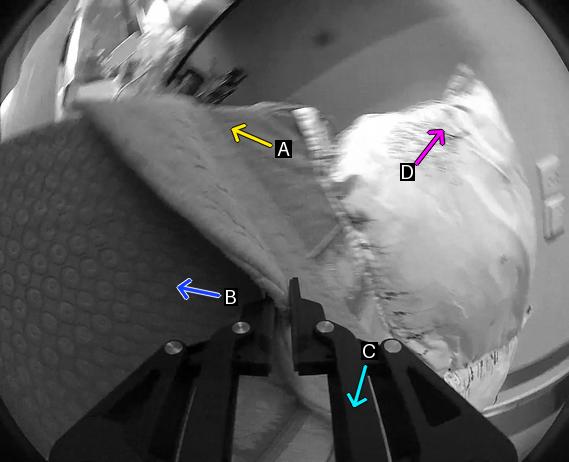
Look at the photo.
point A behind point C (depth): 13 centimeters
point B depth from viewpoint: 10 centimeters
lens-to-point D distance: 22 centimeters
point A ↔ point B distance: 14 centimeters
